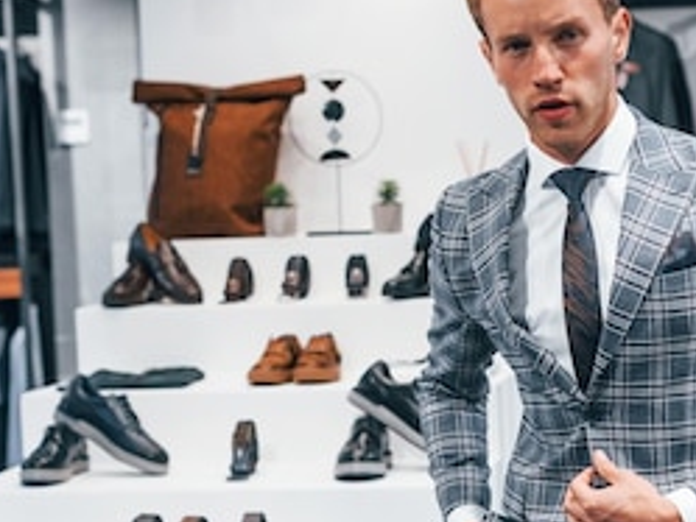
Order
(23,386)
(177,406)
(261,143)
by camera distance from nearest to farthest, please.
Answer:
(177,406) < (261,143) < (23,386)

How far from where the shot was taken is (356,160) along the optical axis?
20.8 ft

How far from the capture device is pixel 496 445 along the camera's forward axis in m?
4.66

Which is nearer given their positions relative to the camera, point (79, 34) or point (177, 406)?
point (177, 406)

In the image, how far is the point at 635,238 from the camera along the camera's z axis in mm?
2292

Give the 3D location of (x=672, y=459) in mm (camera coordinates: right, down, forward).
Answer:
(356, 218, 2291)

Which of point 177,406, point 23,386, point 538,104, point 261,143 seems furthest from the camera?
point 23,386

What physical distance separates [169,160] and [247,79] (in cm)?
43

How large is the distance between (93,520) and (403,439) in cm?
73

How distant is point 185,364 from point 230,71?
1.32m

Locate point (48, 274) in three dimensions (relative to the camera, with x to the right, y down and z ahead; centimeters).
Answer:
(-131, 6, 936)

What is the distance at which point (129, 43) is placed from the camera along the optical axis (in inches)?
380

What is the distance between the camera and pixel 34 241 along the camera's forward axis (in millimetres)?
9270

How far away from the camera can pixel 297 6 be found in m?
6.44

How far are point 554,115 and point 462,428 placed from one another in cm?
48

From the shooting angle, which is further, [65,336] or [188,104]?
[65,336]

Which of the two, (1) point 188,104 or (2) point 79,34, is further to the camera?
(2) point 79,34

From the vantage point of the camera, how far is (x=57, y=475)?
4620 millimetres

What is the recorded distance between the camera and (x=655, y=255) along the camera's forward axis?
227 centimetres

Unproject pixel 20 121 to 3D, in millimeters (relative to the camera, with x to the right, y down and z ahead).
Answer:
(-1429, -610, 9346)

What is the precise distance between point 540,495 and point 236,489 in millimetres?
2179

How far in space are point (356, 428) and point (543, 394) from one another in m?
2.34

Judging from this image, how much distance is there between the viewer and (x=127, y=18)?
969 cm
